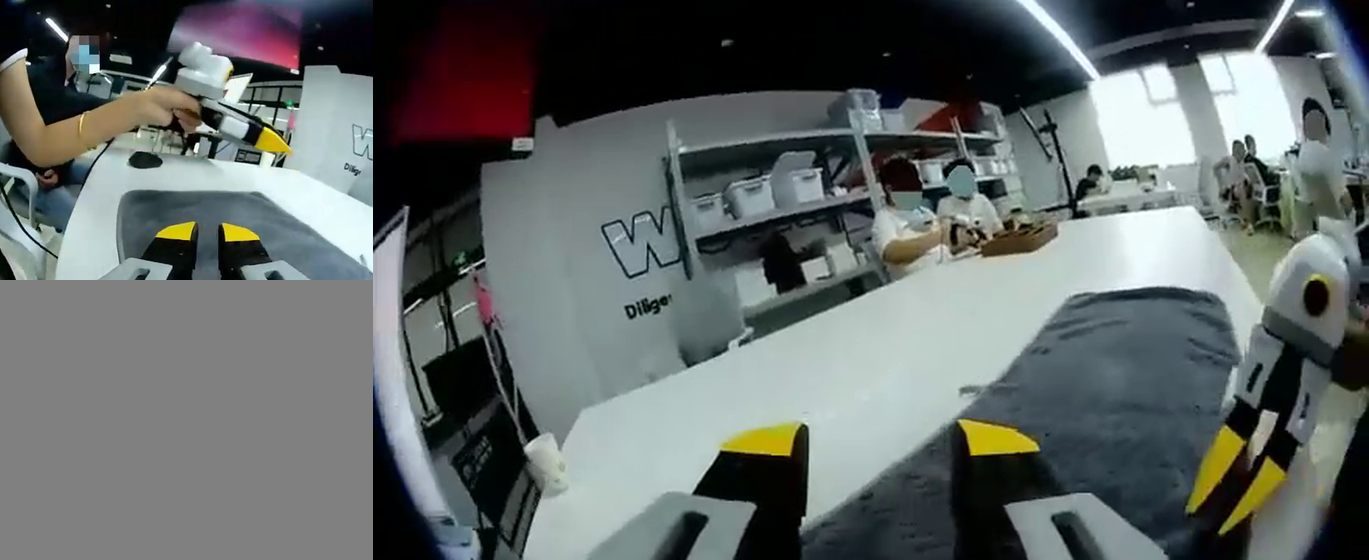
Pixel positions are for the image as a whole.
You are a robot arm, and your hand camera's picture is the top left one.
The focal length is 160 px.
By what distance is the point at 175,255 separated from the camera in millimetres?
64

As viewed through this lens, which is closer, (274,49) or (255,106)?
(274,49)

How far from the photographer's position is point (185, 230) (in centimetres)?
9.0

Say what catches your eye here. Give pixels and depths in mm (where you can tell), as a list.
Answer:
- towel (252,223): 230 mm
- table (90,219): 165 mm
- person (46,116)

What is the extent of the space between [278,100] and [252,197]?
12.769ft

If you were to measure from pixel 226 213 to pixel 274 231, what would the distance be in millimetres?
97

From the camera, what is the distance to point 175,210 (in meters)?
0.24

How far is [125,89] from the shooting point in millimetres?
5310

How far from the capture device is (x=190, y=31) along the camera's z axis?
615 millimetres

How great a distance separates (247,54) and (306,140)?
2.33m

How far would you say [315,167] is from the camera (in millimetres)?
1814

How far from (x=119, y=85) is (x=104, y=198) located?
3.39 metres

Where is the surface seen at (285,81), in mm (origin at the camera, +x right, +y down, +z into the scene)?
(2433, -1543, 3174)

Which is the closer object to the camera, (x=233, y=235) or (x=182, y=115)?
(x=233, y=235)

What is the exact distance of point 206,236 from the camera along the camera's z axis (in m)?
0.19

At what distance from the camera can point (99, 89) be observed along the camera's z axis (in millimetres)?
4689

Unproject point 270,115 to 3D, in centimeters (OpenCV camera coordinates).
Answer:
(213.1, -66.8, 359.9)

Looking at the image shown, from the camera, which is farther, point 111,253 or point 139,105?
point 139,105
